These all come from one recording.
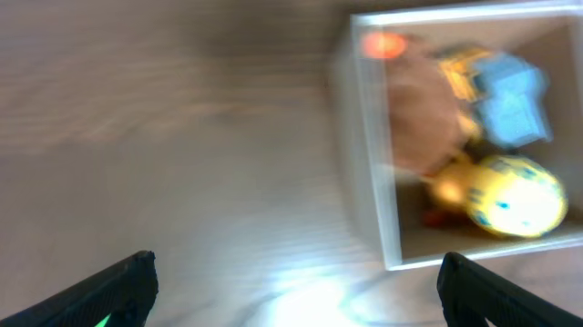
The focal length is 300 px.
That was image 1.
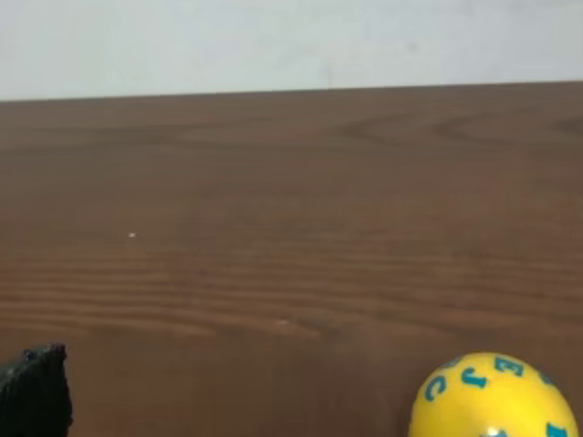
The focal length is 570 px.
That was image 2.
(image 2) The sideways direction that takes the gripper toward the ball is right.
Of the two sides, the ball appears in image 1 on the right.
